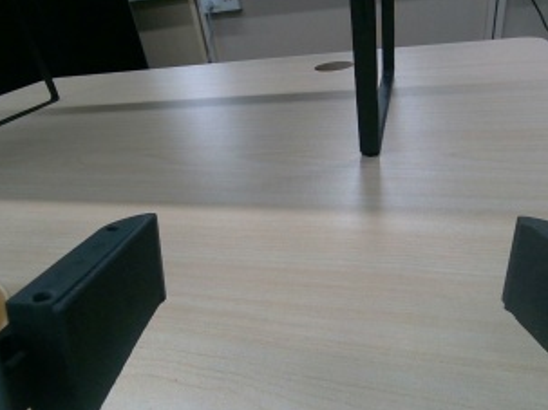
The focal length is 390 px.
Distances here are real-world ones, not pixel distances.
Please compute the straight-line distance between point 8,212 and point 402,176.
32.1 cm
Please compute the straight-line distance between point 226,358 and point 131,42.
168.6 cm
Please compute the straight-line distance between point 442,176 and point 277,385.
19.2 cm
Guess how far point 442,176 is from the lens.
27.7 cm
